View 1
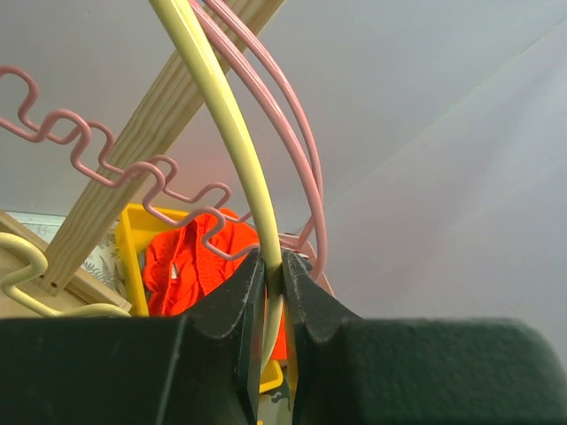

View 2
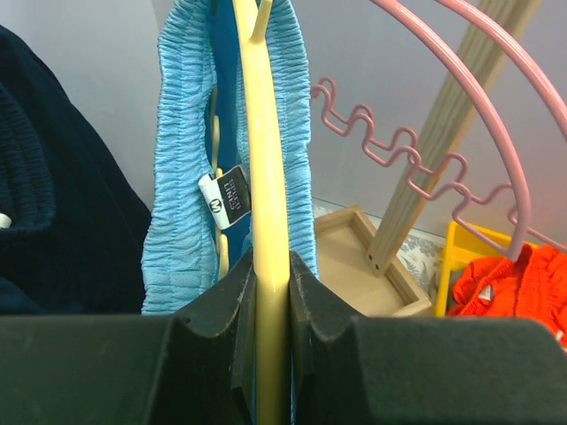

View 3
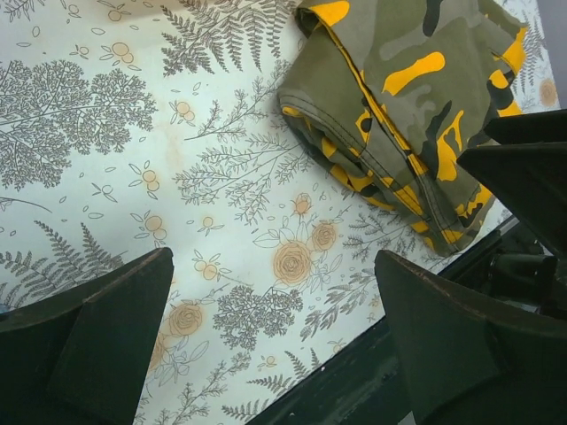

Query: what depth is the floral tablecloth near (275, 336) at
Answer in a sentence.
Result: The depth is 31.8 centimetres.
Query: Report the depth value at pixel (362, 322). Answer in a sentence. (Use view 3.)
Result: I'd estimate 36.1 centimetres.
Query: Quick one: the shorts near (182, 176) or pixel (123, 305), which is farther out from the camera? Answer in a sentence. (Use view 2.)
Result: Pixel (123, 305) is the more distant one.
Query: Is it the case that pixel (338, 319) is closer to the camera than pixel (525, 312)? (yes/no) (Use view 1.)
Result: Yes.
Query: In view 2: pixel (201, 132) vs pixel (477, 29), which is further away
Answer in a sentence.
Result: Pixel (477, 29) is deeper.
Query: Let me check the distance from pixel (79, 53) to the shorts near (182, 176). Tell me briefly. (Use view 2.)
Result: Around 45.3 centimetres, point to point.
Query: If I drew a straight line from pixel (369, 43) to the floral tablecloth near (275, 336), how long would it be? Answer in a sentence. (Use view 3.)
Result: It's about 27.8 centimetres.
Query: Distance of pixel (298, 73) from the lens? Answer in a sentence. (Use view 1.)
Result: I'd say 58.1 centimetres.
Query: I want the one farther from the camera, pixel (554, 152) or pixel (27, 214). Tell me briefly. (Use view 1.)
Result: Probably pixel (554, 152).
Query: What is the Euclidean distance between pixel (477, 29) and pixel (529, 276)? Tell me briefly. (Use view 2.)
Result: roughly 43.0 centimetres
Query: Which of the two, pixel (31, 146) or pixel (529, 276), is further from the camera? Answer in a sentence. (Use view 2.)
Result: It's pixel (529, 276).
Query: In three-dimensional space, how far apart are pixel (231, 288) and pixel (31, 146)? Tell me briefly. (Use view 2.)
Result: Somewhere around 23.4 centimetres.
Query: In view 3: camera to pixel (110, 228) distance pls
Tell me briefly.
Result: 25.7 centimetres, roughly.
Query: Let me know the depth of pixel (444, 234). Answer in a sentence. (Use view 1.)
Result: The camera is 80.8 centimetres from pixel (444, 234).
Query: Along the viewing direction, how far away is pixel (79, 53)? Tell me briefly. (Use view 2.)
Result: Somewhere near 49.4 centimetres.
